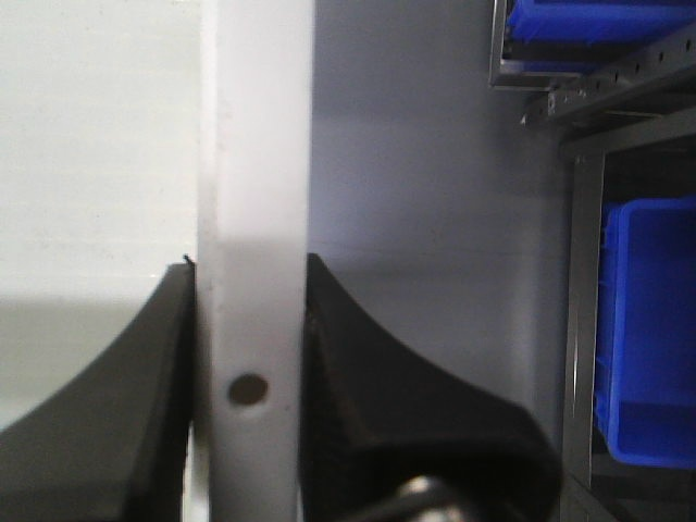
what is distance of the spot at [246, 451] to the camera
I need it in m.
0.089 m.
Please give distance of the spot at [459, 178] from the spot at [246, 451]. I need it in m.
0.943 m.
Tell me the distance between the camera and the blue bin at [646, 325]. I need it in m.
0.921 m.
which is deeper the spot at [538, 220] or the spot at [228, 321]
The spot at [538, 220].
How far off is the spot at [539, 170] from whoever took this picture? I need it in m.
0.976 m.
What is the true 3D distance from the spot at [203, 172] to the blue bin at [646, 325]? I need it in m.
0.995 m.
